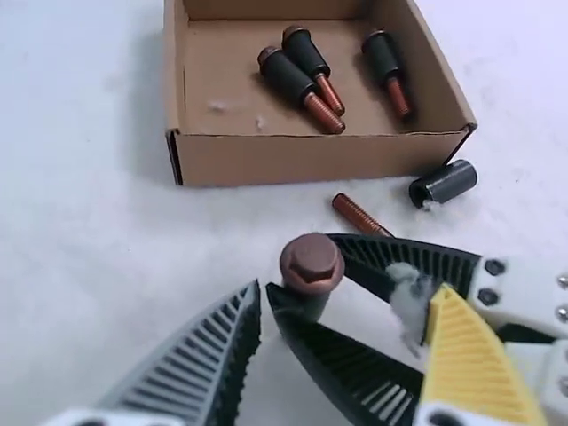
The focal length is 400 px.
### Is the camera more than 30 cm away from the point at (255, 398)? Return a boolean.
false

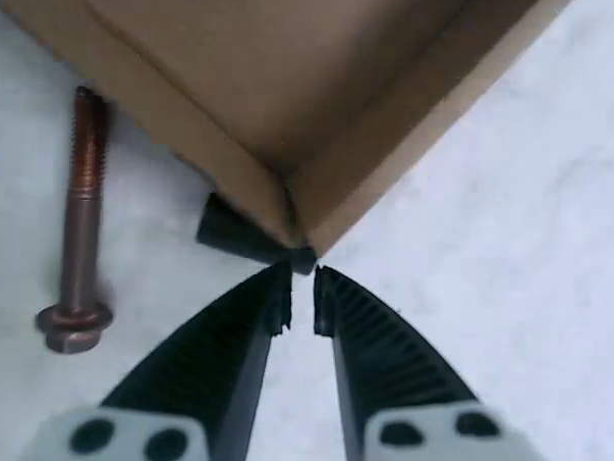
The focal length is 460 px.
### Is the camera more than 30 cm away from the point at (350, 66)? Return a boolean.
false

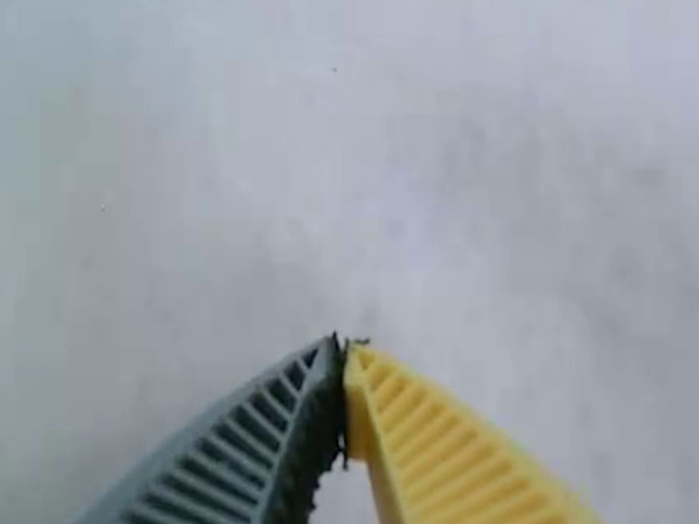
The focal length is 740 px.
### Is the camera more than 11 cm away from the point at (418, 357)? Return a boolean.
true

